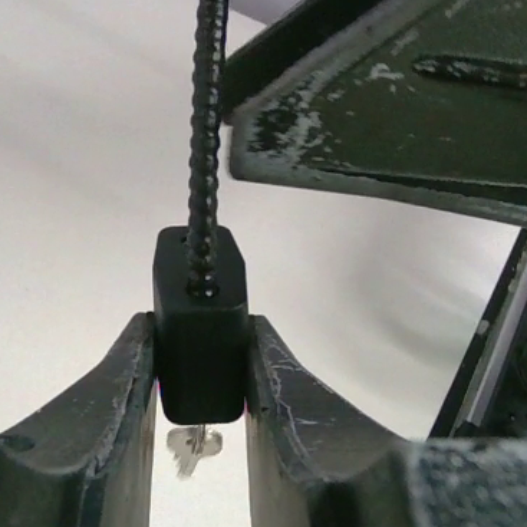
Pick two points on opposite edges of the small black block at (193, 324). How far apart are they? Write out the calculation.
Real span ≈ 1.8 cm
Opposite edges: (157, 326), (250, 323)
Span in the image = √((250 − 157)² + (326 − 323)²) = 93 px
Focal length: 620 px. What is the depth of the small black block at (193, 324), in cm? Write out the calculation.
Depth = focal length × real span / span in the image = 620 × 1.8 / 93 = 12.0 cm
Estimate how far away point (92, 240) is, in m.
0.517
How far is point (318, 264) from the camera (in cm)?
52.0
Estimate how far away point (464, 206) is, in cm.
11.1
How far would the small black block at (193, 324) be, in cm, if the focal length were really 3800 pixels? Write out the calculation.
Depth = focal length × real span / span in the image = 3800 × 1.8 / 93 = 73.5 cm
